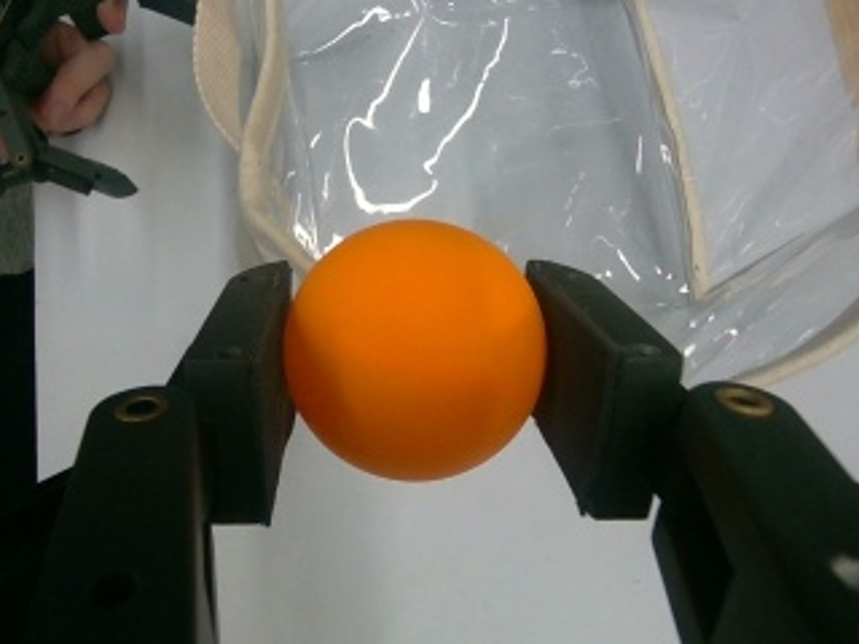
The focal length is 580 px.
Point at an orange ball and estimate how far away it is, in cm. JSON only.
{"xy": [412, 328], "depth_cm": 8.9}
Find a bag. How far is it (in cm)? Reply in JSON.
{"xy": [645, 138], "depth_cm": 33.8}
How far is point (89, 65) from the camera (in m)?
0.332
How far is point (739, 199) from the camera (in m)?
0.328
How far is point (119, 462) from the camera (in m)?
0.065
